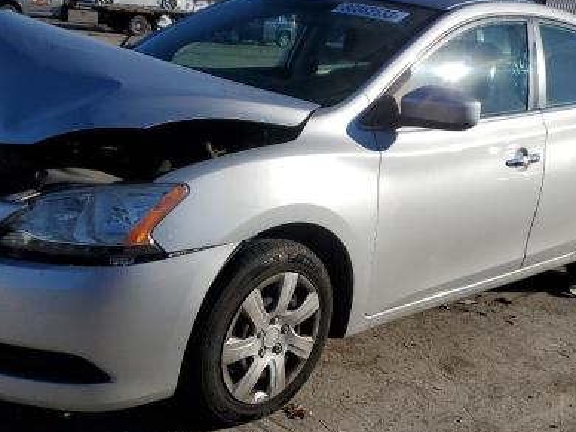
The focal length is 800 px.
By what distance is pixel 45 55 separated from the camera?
3088 millimetres

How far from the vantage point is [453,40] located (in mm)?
3663

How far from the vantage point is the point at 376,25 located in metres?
3.69

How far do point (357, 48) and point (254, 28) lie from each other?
2.40 ft

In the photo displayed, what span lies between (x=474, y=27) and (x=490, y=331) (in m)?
1.60

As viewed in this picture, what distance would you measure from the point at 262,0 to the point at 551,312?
2436 mm

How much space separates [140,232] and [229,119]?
0.57 metres

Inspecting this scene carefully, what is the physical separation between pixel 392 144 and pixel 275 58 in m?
0.95

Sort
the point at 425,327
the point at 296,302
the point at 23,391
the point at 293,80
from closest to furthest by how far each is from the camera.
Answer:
1. the point at 23,391
2. the point at 296,302
3. the point at 293,80
4. the point at 425,327

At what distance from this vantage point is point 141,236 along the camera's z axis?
2532mm

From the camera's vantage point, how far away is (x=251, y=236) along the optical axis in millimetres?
2786

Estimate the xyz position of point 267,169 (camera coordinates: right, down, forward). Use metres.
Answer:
(-0.07, -0.16, 2.82)

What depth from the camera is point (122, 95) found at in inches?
109

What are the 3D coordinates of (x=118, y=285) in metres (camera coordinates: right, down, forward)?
(-0.53, 0.22, 2.47)

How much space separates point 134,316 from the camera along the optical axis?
2.52 meters

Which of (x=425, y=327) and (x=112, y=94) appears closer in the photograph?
(x=112, y=94)

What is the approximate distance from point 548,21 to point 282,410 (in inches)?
102

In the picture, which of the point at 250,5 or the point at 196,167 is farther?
the point at 250,5

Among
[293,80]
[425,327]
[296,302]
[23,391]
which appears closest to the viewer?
[23,391]

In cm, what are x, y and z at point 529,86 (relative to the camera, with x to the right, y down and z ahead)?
(122, -66, 409)

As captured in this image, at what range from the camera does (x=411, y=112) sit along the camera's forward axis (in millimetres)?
3190

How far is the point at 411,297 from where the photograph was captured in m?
3.56

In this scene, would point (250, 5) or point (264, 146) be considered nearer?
point (264, 146)
